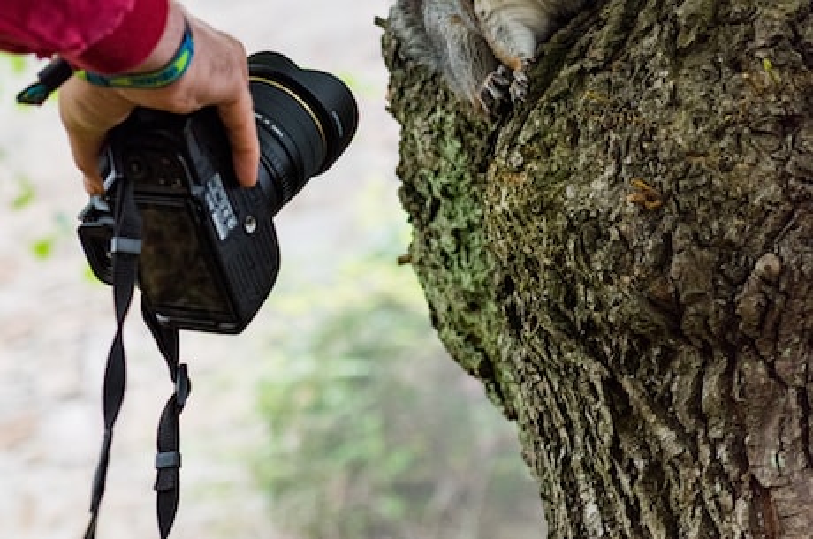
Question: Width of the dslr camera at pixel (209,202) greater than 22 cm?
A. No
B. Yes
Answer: A. No

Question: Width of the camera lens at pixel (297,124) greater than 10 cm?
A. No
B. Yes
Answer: A. No

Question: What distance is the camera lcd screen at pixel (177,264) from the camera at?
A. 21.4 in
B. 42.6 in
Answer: B. 42.6 in

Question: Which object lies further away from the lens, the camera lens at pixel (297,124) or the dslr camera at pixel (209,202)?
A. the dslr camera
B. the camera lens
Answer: B. the camera lens

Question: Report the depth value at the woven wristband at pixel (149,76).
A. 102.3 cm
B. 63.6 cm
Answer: A. 102.3 cm

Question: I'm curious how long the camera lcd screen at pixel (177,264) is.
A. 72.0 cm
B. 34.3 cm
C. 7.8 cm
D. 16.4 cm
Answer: C. 7.8 cm

